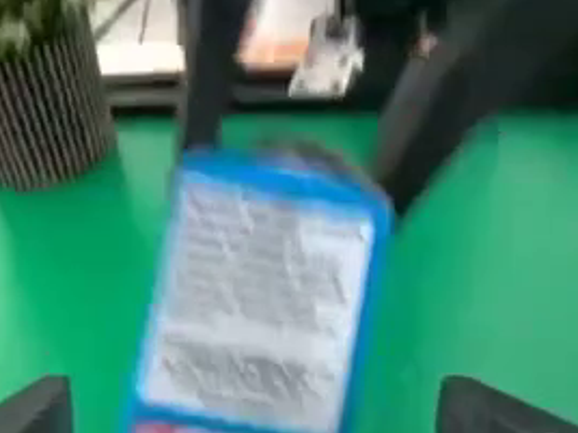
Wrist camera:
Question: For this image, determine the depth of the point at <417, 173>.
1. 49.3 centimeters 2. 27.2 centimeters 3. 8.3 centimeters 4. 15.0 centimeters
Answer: 4. 15.0 centimeters

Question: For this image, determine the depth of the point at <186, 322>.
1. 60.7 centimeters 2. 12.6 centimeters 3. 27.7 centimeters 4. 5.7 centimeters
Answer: 2. 12.6 centimeters

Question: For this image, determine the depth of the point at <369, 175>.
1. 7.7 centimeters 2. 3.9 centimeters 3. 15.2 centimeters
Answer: 3. 15.2 centimeters

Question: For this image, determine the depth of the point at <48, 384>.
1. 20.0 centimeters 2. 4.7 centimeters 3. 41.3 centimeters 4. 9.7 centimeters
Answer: 4. 9.7 centimeters

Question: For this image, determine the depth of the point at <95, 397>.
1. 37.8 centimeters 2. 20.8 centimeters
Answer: 1. 37.8 centimeters

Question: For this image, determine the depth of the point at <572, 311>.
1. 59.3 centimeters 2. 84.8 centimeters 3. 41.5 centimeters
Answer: 3. 41.5 centimeters

